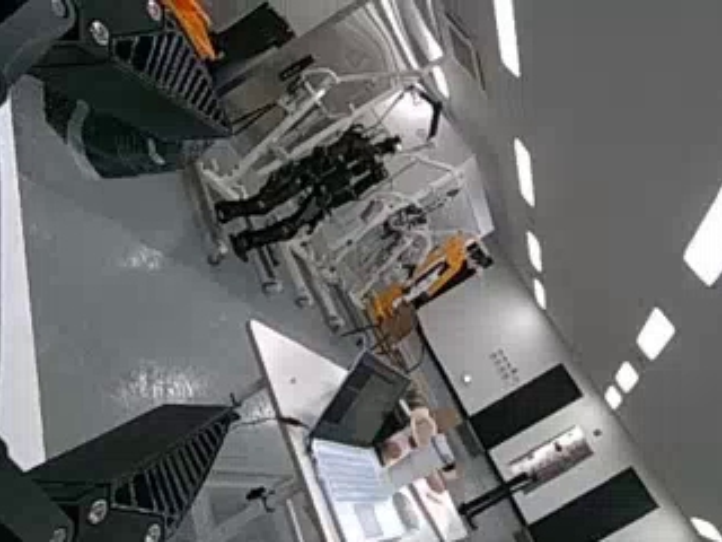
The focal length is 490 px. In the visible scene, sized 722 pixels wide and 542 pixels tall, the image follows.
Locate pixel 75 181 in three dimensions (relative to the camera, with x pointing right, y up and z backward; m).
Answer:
(-1.328, 0.419, -2.424)

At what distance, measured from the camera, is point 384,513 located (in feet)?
3.99

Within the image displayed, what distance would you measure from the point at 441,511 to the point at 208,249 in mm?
2220

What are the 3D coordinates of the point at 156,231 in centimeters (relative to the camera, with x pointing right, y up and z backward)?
(-111.0, 21.8, -280.3)

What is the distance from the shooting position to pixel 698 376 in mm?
4257

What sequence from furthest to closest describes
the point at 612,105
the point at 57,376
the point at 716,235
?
the point at 612,105, the point at 716,235, the point at 57,376

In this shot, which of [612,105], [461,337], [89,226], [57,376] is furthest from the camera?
[461,337]

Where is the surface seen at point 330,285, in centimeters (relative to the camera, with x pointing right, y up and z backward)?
(-31.4, -15.9, -539.5)

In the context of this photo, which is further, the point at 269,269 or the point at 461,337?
the point at 461,337

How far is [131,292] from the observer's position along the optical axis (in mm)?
2267

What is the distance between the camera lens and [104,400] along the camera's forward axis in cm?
174.7

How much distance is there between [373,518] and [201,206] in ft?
8.82

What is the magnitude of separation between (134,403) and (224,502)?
512 mm

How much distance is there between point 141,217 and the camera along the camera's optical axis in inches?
108.31

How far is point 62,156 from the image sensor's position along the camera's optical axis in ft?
8.03

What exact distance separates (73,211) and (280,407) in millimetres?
1698

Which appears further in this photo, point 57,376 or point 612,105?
point 612,105

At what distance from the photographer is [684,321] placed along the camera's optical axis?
3930mm

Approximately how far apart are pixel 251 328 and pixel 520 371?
6813 millimetres

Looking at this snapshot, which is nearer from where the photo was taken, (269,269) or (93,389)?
(93,389)

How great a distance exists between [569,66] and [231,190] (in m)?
2.71

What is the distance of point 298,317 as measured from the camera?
4.03 meters

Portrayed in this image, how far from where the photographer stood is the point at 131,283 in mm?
2306
